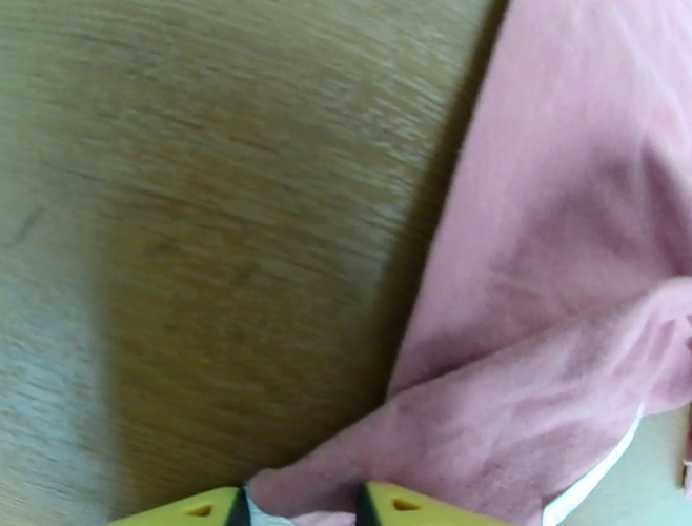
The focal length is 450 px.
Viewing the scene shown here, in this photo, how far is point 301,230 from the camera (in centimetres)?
7.7

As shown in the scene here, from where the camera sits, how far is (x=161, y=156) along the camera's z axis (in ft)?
0.218

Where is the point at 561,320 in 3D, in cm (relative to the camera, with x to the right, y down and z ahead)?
(5.3, 1.3, 9.8)

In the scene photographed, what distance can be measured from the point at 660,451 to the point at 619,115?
0.538ft

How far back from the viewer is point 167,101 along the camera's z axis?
0.212ft

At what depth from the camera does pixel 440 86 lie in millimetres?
79

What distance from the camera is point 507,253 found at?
9.1 centimetres

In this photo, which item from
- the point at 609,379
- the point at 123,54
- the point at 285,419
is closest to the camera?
the point at 123,54

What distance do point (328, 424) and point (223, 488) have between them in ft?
0.087

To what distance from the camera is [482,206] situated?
8.5 centimetres

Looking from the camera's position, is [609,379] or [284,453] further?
[609,379]

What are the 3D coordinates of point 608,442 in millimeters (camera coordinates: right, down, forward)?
(92, 60, 121)

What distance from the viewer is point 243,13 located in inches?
2.56

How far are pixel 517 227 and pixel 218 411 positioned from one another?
0.072 meters

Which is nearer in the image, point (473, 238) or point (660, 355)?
point (473, 238)

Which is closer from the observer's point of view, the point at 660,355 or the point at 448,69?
the point at 448,69

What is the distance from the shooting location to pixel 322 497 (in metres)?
0.084

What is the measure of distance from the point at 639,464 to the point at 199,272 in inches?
7.78

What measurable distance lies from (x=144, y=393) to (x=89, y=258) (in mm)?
28

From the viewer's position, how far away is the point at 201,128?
0.222 feet

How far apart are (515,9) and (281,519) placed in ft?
0.421

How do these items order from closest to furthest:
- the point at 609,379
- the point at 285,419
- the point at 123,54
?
1. the point at 123,54
2. the point at 285,419
3. the point at 609,379

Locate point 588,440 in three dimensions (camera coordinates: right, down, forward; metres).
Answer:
(0.079, 0.055, 0.116)
